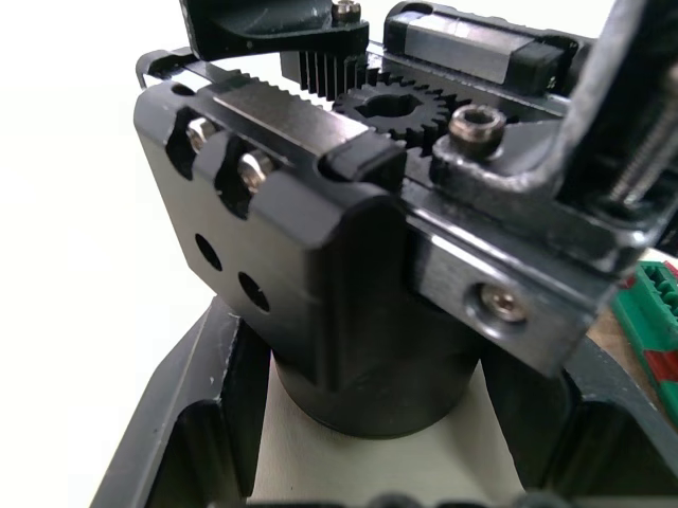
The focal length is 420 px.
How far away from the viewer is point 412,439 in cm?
8.6

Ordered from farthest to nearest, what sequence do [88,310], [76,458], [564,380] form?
1. [88,310]
2. [76,458]
3. [564,380]

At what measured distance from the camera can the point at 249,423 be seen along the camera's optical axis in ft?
0.219

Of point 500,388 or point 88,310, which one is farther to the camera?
point 88,310

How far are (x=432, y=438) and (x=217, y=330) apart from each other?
0.051 m

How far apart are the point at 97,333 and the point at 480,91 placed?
9.8 cm

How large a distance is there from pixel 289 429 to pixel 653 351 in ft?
0.263

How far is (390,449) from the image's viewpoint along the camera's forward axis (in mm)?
85

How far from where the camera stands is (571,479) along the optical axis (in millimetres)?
63

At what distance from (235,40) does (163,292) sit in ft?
0.227

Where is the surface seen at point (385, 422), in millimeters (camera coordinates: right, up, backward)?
(8, -31, -77)

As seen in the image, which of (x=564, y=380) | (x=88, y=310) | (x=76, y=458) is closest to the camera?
(x=564, y=380)

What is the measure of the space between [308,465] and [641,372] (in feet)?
0.250

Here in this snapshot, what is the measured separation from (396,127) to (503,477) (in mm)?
70

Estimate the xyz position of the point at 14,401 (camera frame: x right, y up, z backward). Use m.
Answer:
(-0.070, -0.032, -0.089)

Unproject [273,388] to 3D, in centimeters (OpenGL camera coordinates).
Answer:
(-1.5, -2.9, -9.1)

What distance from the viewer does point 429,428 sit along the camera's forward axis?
88 millimetres

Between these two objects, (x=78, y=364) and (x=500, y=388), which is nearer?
(x=500, y=388)

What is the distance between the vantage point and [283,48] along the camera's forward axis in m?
0.066

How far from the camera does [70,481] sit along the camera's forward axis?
0.255ft

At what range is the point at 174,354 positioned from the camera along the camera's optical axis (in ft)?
0.204

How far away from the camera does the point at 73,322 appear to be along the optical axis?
0.102 metres
